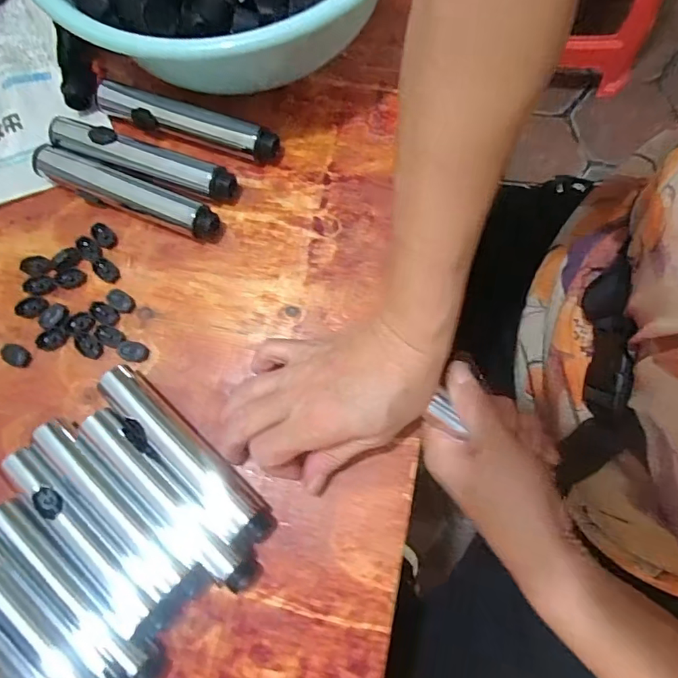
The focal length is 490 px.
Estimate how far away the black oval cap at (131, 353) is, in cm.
35.8
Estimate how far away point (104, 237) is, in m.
0.38
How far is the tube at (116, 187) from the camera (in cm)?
38.5
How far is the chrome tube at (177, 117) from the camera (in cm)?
39.6
